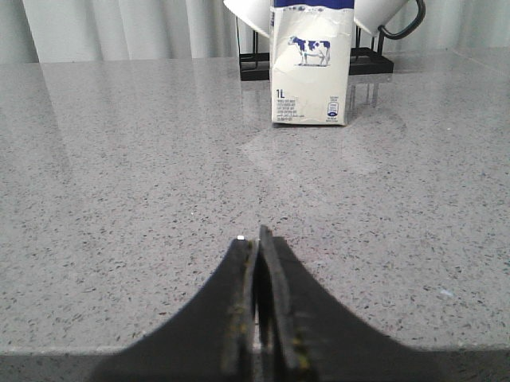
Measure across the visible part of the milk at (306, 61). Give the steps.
Physical size ≈ 7.1 cm
Opposite edges: (271, 61), (349, 62)
Apparent size = √((349 - 271)² + (62 - 61)²) = 78 px
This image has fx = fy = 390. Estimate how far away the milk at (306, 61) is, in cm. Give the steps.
Distance = focal length × physical size / apparent size = 390 × 7.1 / 78 = 35.5 cm
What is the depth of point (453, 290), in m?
0.195
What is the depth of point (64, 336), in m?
0.179
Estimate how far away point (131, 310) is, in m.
0.191
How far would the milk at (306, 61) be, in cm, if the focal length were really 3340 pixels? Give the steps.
Distance = focal length × physical size / apparent size = 3340 × 7.1 / 78 = 304.0 cm
